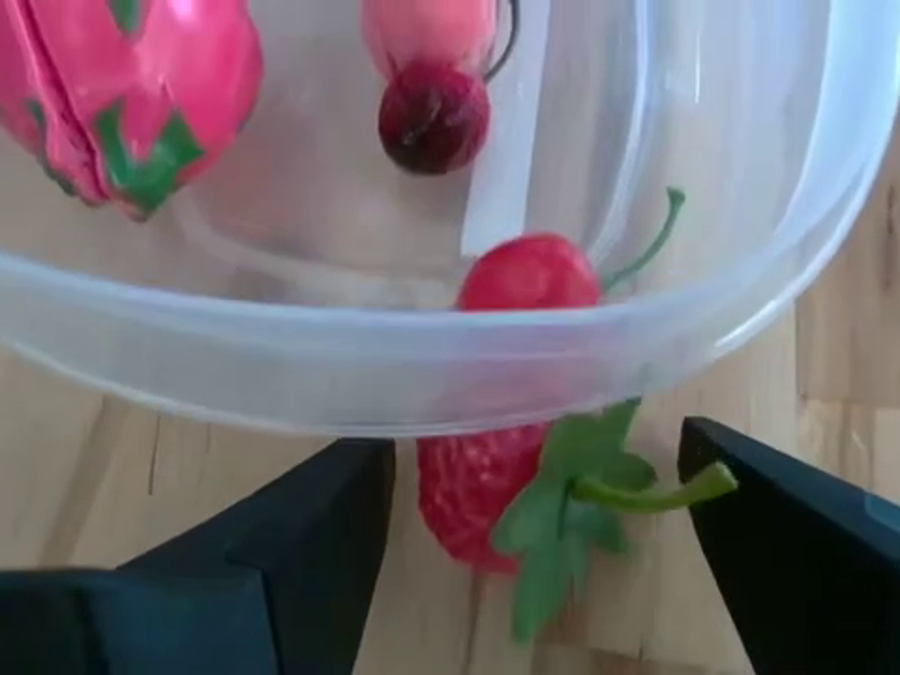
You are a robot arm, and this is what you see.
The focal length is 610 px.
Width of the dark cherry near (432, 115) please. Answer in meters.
0.022 m.

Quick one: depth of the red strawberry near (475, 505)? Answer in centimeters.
9.0 cm.

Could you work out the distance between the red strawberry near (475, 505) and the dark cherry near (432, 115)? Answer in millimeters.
74 mm.

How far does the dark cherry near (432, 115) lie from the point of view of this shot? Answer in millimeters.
119 mm.

